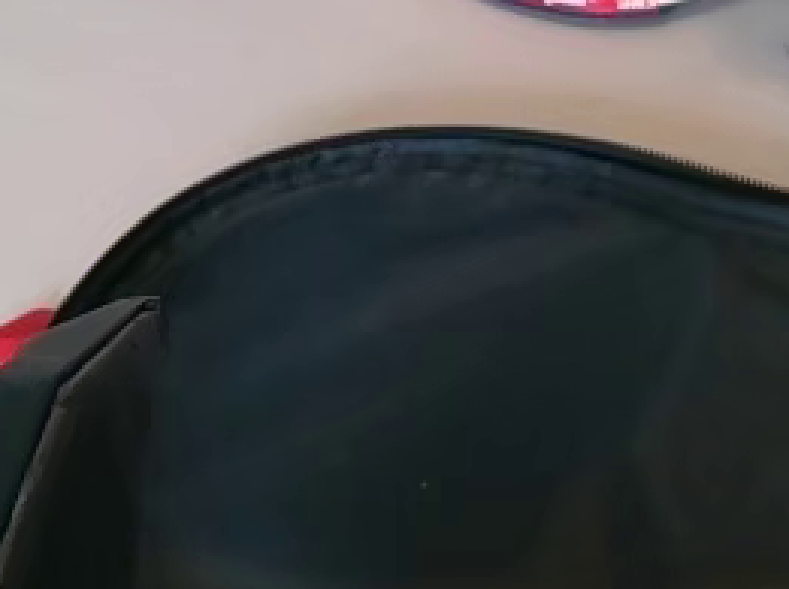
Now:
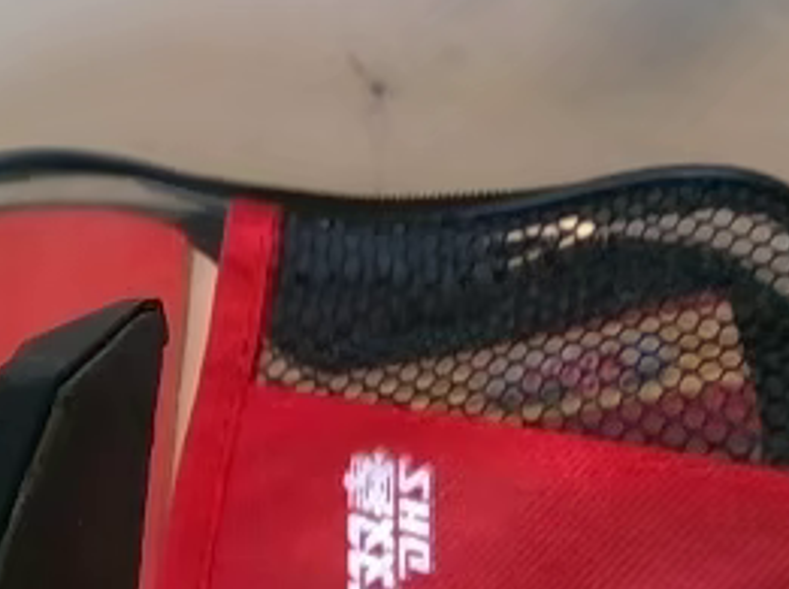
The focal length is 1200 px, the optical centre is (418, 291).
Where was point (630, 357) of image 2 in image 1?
out of view
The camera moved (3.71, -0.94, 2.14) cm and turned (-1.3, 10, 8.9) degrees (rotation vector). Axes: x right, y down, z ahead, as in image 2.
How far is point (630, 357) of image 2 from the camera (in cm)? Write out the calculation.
Same point in image 1: out of view, so can't triangulate
Depth ~ 23.0 cm
